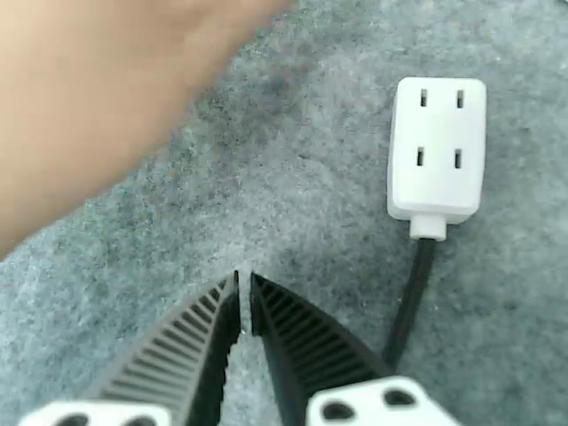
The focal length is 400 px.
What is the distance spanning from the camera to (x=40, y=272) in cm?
17.0

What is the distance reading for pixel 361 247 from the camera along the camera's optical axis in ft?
0.492

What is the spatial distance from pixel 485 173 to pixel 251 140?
9.2 cm

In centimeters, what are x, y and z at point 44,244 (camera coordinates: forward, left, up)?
(17.3, 10.2, -1.3)

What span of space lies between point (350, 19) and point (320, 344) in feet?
0.469

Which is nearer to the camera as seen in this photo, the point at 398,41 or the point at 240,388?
the point at 240,388

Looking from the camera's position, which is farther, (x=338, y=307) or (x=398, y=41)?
(x=398, y=41)

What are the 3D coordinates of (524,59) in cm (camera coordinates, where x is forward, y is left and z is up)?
(15.8, -9.6, 6.1)

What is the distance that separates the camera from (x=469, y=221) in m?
0.146

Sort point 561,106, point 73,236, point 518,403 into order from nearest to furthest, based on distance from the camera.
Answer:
point 518,403 < point 561,106 < point 73,236

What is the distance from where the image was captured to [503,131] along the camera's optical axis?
15.2 centimetres

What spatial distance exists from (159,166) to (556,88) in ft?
0.530

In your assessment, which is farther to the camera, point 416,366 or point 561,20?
point 561,20

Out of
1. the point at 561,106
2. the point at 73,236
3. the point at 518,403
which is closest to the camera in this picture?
the point at 518,403

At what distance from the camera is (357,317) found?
0.144m

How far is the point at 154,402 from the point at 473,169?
11.5 centimetres

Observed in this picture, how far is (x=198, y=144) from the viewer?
0.568ft

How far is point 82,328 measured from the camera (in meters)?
0.161

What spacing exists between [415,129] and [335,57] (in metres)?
0.056

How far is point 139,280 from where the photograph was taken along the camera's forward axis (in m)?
0.162

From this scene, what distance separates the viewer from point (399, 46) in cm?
16.9

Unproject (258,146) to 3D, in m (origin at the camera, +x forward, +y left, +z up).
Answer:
(0.168, 0.010, 0.028)
